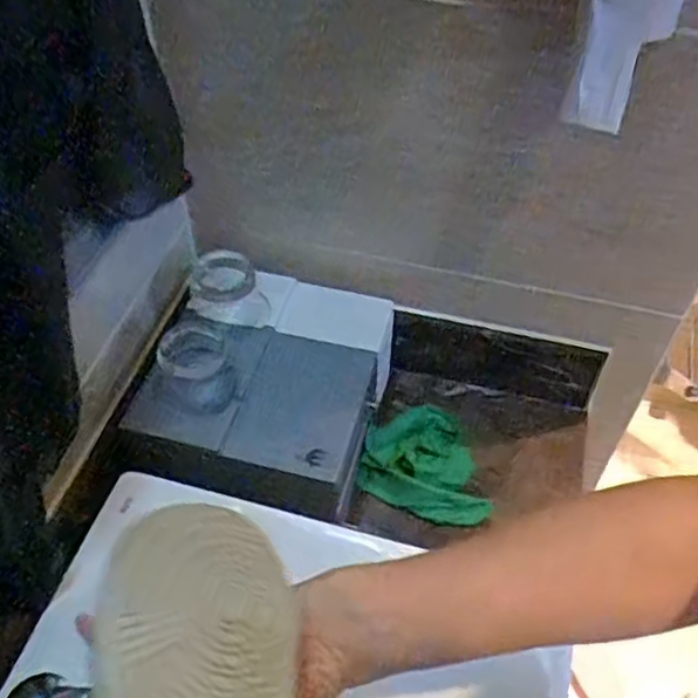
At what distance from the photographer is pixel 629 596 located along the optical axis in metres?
0.389

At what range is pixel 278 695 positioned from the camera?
1.037 ft

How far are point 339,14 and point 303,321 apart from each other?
1.196 feet

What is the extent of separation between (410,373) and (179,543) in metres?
0.592

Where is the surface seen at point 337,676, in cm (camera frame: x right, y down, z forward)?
(-0.6, 16.8, 37.6)

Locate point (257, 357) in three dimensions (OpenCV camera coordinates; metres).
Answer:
(-0.093, 0.009, 0.743)

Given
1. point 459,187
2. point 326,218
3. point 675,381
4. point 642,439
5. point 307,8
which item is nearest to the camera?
point 307,8

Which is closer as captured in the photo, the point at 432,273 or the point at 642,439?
the point at 432,273

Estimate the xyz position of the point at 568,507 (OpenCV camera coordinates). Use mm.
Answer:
(124, 90, 416)

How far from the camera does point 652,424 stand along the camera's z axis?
1656mm

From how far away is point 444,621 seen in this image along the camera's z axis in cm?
39.2

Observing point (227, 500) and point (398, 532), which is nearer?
point (227, 500)

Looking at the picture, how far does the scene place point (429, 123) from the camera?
67.9 cm

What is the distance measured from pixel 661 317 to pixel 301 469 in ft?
1.420

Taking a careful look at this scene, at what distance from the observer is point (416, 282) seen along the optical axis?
2.721 ft

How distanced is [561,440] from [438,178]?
0.368 meters

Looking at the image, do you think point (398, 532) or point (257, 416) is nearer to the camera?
point (257, 416)

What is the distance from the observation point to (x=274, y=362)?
75.3 centimetres

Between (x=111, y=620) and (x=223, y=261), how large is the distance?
519 millimetres

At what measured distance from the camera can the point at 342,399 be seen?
2.511 feet

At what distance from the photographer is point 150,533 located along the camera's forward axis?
1.130ft

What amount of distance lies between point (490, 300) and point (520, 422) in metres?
0.178

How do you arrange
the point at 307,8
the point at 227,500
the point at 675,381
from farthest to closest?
1. the point at 675,381
2. the point at 227,500
3. the point at 307,8
